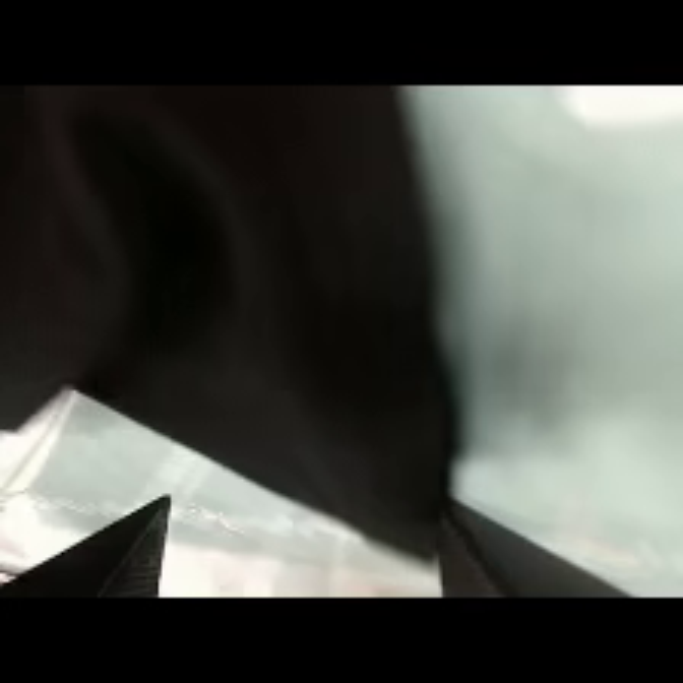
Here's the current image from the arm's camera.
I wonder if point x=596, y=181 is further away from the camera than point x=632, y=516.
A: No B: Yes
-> A
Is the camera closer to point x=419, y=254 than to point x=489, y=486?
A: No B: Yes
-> B
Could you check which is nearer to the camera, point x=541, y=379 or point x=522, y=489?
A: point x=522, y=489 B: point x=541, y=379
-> B
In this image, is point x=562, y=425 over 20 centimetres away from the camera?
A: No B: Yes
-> A
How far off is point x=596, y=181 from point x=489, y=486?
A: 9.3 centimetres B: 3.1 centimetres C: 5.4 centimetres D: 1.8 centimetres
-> A
